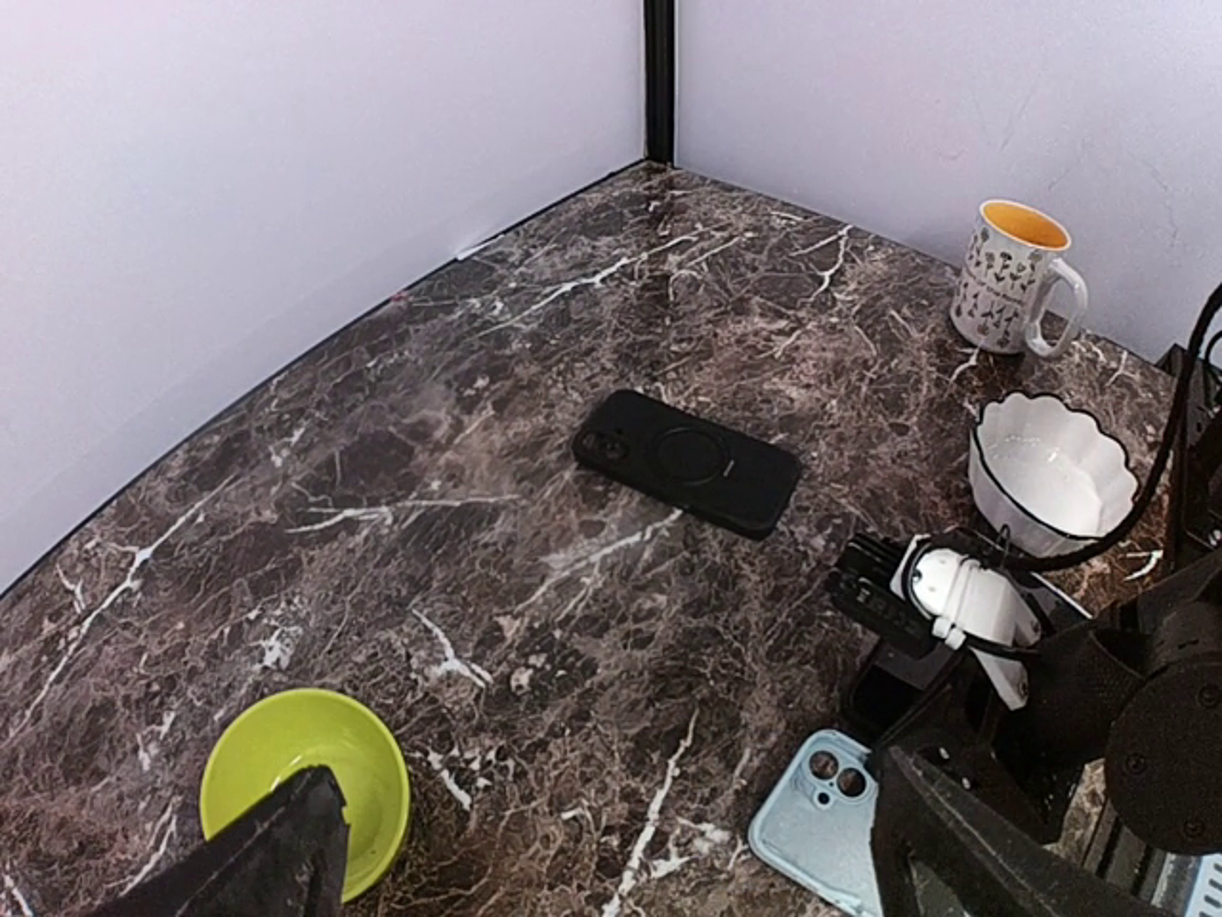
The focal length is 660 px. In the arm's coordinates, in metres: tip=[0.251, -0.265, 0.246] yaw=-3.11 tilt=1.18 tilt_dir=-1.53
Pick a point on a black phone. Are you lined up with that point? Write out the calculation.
Black phone: at (697, 467)
Spot straight below the gripper: (621, 912)
Offset right in the image: about 0.059 m
Offset up in the image: about 0.272 m
Image right, in the arm's axes = (cos(yaw), sin(yaw)) = (cos(-3.11), sin(-3.11)) = (-1.000, -0.032)
Image up, in the arm's axes = (-sin(yaw), cos(yaw)) = (0.032, -1.000)
Move = offset right * image right + offset up * image up = 0.059 * (-1.000, -0.032) + 0.272 * (0.032, -1.000) = (-0.050, -0.274) m
Target = tip + move = (0.251, -0.265) + (-0.050, -0.274) = (0.201, -0.539) m
Length of the move = sqrt((-0.050)^2 + (-0.274)^2) = 0.279 m
Lined up (within 0.02 m)? 0.279 >= 0.02, so no
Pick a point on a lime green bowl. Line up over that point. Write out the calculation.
Lime green bowl: at (302, 726)
Spot straight below the gripper: (621, 912)
Offset right in the image: about -0.164 m
Offset up in the image: about 0.083 m
Image right, in the arm's axes = (cos(yaw), sin(yaw)) = (cos(-3.11), sin(-3.11)) = (-1.000, -0.032)
Image up, in the arm's axes = (-sin(yaw), cos(yaw)) = (0.032, -1.000)
Move = offset right * image right + offset up * image up = -0.164 * (-1.000, -0.032) + 0.083 * (0.032, -1.000) = (0.167, -0.078) m
Target = tip + move = (0.251, -0.265) + (0.167, -0.078) = (0.418, -0.343) m
Length of the move = sqrt(0.167^2 + (-0.078)^2) = 0.184 m
Lined up before the move (within 0.02 m)? 0.184 >= 0.02, so no
